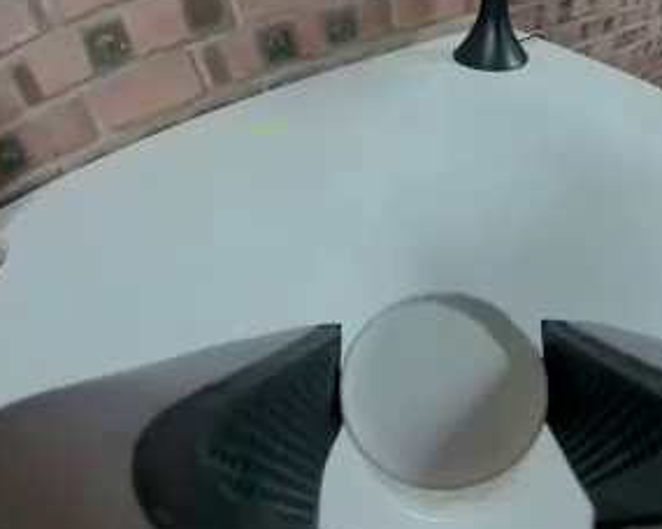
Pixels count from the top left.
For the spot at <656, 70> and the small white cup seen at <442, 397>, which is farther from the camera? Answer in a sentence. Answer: Seen from the camera, of the spot at <656, 70> and the small white cup seen at <442, 397> the further one is the spot at <656, 70>.
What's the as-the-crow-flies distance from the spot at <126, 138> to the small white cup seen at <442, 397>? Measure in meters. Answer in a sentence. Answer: The distance of the spot at <126, 138> from the small white cup seen at <442, 397> is about 0.414 meters.
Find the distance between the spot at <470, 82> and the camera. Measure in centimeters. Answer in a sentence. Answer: Relative to the camera, the spot at <470, 82> sits at a depth of 32.0 centimeters.
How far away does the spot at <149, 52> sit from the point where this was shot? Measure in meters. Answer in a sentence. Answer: The spot at <149, 52> appears at a camera distance of 0.310 meters.
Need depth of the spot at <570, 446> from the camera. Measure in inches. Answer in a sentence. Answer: Looking through the camera, the spot at <570, 446> is about 2.9 inches away.
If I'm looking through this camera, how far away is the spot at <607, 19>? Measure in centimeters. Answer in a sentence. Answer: From the viewpoint of this photo, the spot at <607, 19> is 49.6 centimeters away.
